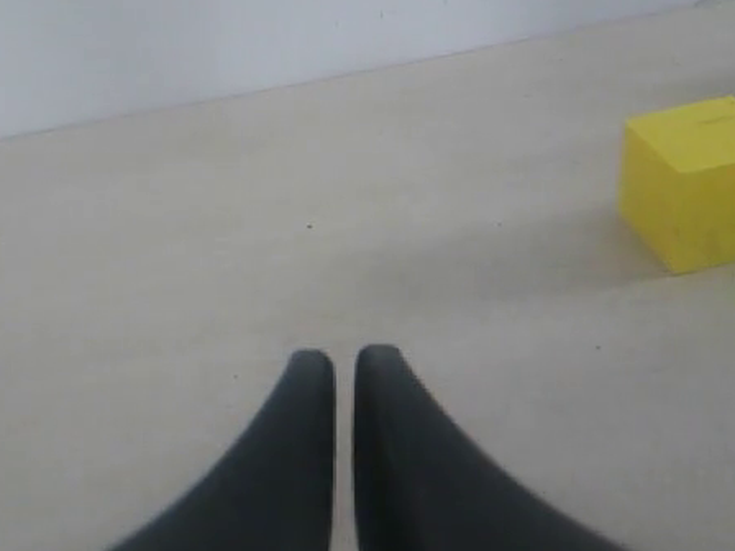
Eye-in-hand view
Prompt: Which one is more in the foreground, the cube at <709, 181> or pixel <447, 2>?
Response: The cube at <709, 181>.

Prompt: How far away does pixel <378, 25> sit from the point where this was shot (m)?
Response: 0.642 m.

Prompt: Let me know the depth of pixel <312, 163>. Answer in m.
Response: 0.536 m.

